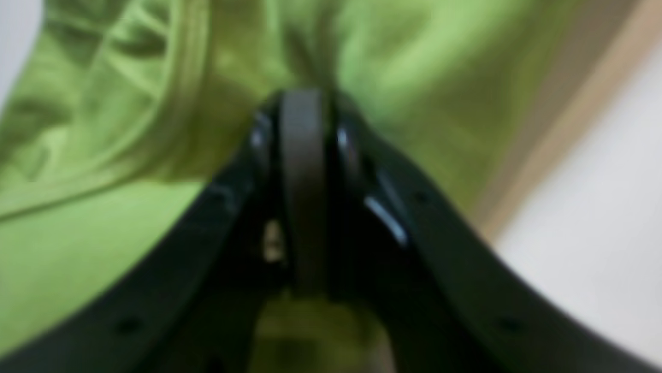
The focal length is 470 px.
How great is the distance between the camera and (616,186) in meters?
0.097

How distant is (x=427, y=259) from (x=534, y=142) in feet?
0.175

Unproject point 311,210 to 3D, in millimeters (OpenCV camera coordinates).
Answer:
(-4, 5, 94)

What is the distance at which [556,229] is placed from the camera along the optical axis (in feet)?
0.331

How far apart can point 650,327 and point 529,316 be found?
0.048 metres

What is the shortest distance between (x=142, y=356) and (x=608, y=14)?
11.2 centimetres

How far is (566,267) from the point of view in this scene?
99 mm

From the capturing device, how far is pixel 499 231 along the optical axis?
10.6 cm

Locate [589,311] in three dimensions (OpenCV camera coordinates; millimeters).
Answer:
(52, 25, 96)

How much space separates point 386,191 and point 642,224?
2.08 inches

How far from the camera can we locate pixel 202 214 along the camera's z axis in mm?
80

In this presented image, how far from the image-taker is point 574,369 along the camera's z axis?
0.170 feet

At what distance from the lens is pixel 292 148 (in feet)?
0.304

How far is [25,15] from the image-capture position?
0.788ft

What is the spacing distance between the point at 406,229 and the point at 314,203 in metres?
0.024

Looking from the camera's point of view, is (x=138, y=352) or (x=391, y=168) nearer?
(x=138, y=352)

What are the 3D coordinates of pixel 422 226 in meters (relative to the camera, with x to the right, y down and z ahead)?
(0.015, 0.006, 0.075)

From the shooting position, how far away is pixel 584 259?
98mm

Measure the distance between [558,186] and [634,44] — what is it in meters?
0.034
